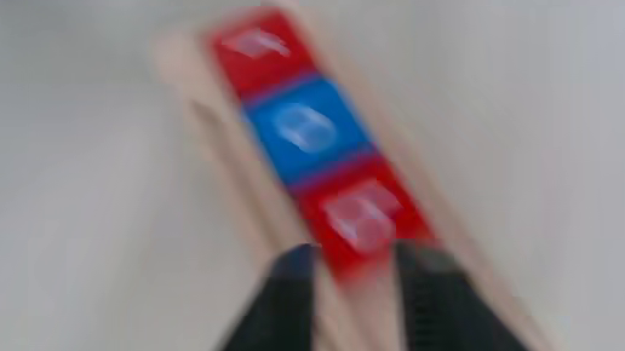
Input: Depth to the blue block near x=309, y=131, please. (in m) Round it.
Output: The camera is 0.15 meters from the blue block near x=309, y=131.
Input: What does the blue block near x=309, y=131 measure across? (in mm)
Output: Maybe 30 millimeters.
